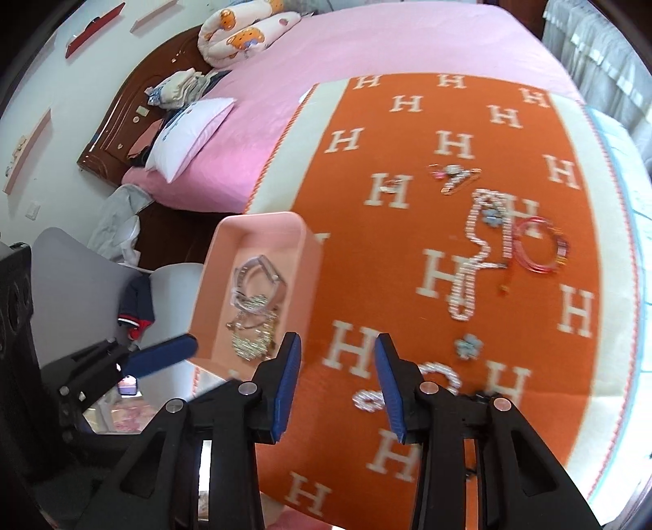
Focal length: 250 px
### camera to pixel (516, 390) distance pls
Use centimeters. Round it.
16 cm

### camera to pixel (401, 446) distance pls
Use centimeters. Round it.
18 cm

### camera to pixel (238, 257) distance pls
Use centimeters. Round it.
30 cm

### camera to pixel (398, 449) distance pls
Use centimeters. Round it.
18 cm

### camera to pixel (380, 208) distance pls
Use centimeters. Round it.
26 cm

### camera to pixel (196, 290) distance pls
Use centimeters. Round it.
59 cm

